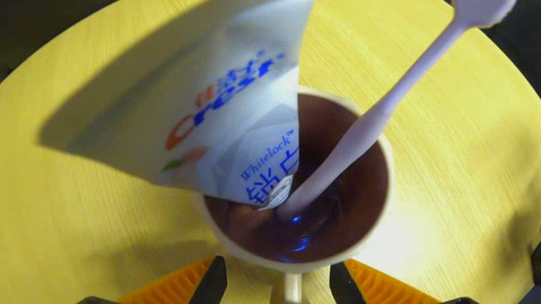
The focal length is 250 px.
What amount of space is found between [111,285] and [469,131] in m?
0.430

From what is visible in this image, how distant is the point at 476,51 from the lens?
0.261 meters

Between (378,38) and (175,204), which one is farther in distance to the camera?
(378,38)

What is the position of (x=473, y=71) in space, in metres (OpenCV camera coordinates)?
(0.286, -0.131, 0.248)

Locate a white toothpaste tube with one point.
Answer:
(219,108)

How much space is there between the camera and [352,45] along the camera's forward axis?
0.251 metres

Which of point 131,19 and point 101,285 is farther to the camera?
point 131,19

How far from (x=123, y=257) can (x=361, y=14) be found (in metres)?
0.423

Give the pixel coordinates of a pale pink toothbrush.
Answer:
(377, 120)

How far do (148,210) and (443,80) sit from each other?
36.2 cm

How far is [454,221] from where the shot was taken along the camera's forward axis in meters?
0.189

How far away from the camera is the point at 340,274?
0.117 metres

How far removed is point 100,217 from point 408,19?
0.477 meters

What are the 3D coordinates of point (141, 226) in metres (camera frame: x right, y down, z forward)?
(-0.117, 0.076, 0.193)

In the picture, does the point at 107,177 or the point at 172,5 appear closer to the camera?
the point at 107,177

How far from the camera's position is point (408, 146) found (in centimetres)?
21.4

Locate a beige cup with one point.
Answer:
(376, 220)

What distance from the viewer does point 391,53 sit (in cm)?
24.9

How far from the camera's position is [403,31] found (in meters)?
0.262

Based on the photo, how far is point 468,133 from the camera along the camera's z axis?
21.8 centimetres
